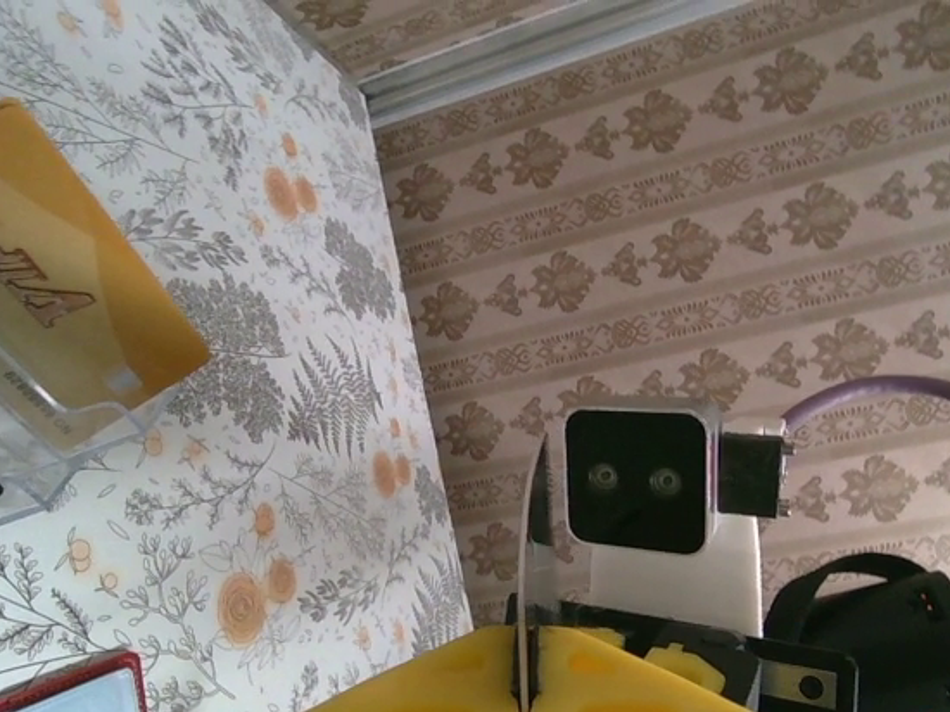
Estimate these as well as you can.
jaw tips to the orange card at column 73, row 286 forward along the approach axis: 0.118 meters
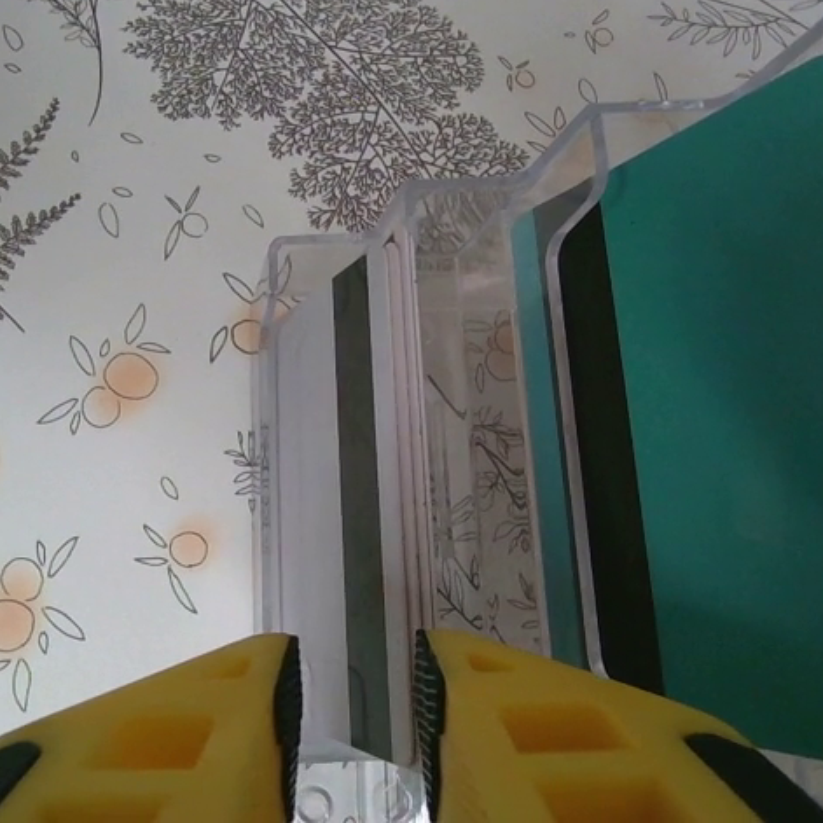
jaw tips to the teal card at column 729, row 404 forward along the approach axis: 0.010 meters
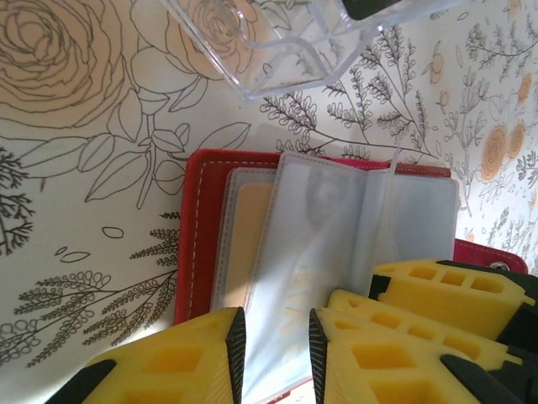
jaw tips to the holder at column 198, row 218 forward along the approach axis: 0.011 meters
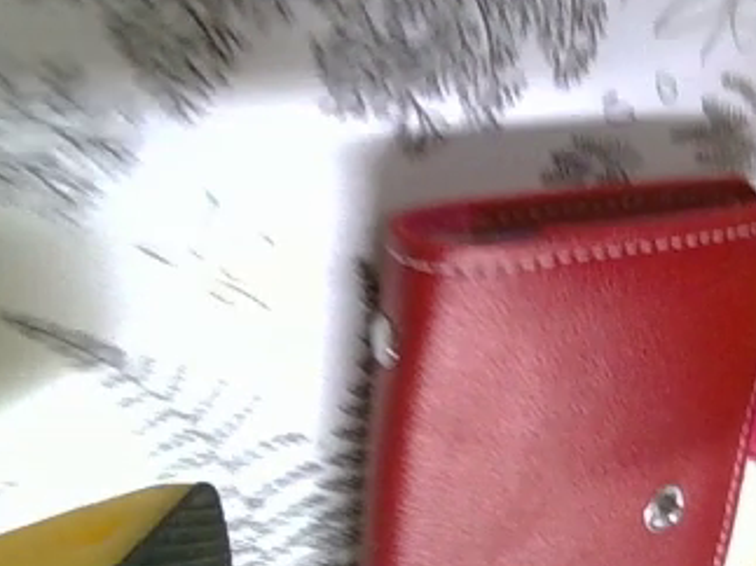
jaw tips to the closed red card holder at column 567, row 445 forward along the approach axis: 0.037 meters
